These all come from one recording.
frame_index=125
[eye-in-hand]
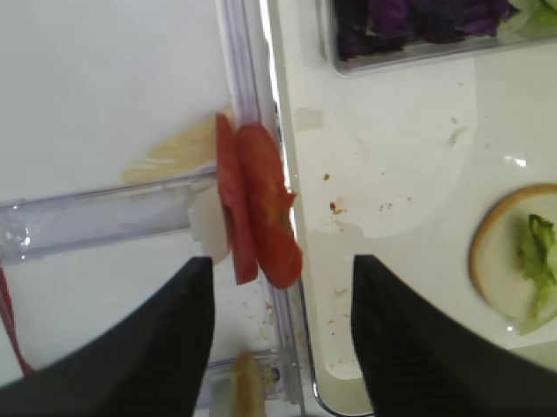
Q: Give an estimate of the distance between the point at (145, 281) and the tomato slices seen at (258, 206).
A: Just about 10.5 cm.
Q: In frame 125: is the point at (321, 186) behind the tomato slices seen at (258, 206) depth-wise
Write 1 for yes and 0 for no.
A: 1
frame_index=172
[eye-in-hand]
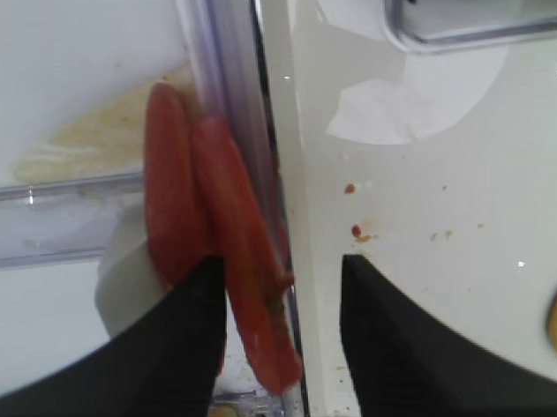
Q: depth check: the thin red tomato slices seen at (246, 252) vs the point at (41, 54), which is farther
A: Farther: the point at (41, 54)
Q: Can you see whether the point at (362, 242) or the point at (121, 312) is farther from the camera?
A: The more distant is the point at (362, 242).
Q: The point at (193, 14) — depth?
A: About 12.8 cm from the camera.
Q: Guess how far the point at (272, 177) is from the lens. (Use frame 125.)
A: The camera is 20.9 cm from the point at (272, 177).
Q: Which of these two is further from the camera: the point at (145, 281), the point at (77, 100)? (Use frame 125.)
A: It's the point at (145, 281).
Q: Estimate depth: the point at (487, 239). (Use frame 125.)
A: That's 27.7 cm.
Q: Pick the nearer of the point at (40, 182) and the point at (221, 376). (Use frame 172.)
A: The point at (40, 182) is closer.
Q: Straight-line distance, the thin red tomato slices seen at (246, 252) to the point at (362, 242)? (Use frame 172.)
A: Approximately 7.8 cm.
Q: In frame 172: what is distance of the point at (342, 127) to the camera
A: Its depth is about 14.9 cm.
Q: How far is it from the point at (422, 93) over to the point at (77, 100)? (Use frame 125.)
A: Around 19.8 cm.
